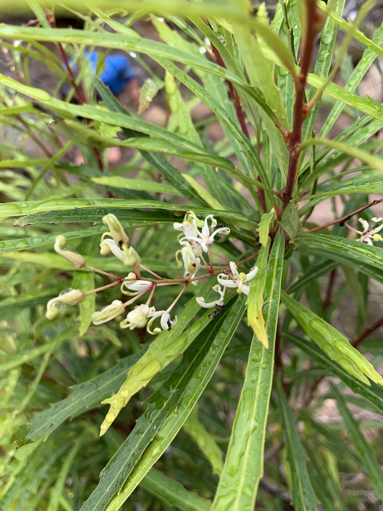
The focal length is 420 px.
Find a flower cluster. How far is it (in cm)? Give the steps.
Location: (141, 286)
Edges: (48, 303), (256, 269)
Apparent size = √((256 − 48)² + (303 − 269)²) = 211 px
True size ≈ 9.0 cm
Depth = focal length × true size / apparent size = 420 × 9.0 / 211 = 17.9 cm
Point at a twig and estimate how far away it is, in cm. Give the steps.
Location: (72, 80)
Edges: (49, 15), (101, 168)
Apparent size = √((101 − 49)² + (168 − 15)²) = 162 px
True size ≈ 11.1 cm
Depth = focal length × true size / apparent size = 420 × 11.1 / 162 = 28.8 cm
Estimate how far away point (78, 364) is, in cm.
38.0
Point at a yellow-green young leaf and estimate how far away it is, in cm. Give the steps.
Location: (258, 297)
Edges: (258, 340), (267, 237)
Apparent size = √((267 − 258)² + (340 − 237)²) = 103 px
True size ≈ 4.1 cm
Depth = focal length × true size / apparent size = 420 × 4.1 / 103 = 16.7 cm
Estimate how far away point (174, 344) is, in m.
0.193
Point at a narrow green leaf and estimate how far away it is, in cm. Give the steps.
Location: (81, 398)
Edges: (25, 437), (146, 347)
Apparent size = √((146 − 25)² + (437 − 347)²) = 151 px
True size ≈ 8.2 cm
Depth = focal length × true size / apparent size = 420 × 8.2 / 151 = 22.8 cm
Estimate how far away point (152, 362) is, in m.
0.185
